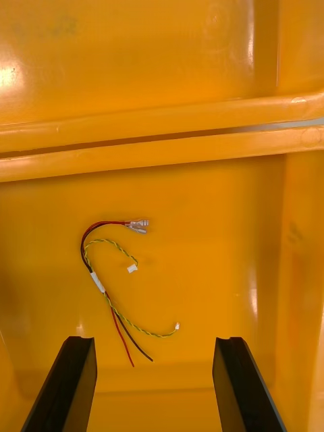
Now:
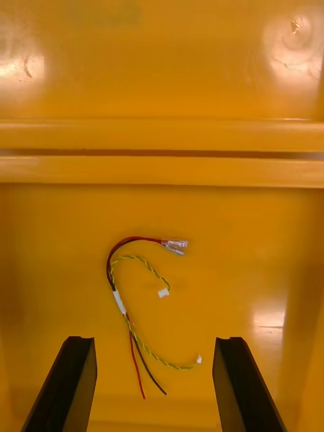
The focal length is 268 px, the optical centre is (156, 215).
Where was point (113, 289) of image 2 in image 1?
[90, 271]
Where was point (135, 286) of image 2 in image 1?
[109, 266]
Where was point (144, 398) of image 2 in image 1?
[134, 366]
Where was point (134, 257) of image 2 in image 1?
[104, 240]
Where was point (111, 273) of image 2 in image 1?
[85, 256]
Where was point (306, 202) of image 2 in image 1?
[248, 172]
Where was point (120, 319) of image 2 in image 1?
[101, 297]
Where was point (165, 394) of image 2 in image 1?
[152, 361]
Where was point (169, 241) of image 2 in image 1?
[131, 222]
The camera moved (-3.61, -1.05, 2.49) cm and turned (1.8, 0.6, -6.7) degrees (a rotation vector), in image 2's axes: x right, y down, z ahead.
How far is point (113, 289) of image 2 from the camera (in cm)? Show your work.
In image 1: (90, 271)
Lens distortion: small
With the camera's turn undone = (90, 271) rotated by (-1.8, -0.6, 6.7) degrees = (80, 272)
Shift in x = 80 - 113 = -33 px
Pixels from centre = 80 - 156 = -76 px
Depth = (focal length * move right - pixels from centre * move ahead) / shift = (268 * (-3.61) - (-76) * 2.49) / (-33) = (-967.48 - (-189.24)) / (-33) = -778.24 / (-33) = 23.6 cm
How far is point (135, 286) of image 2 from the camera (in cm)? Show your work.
In image 1: (109, 266)
Lens distortion: small
With the camera's turn undone = (109, 266) rotated by (-1.8, -0.6, 6.7) degrees = (100, 269)
Shift in x = 100 - 135 = -35 px
Pixels from centre = 100 - 156 = -56 px
Depth = (focal length * move right - pixels from centre * move ahead) / shift = (268 * (-3.61) - (-56) * 2.49) / (-35) = (-967.48 - (-139.44)) / (-35) = -828.04 / (-35) = 23.7 cm
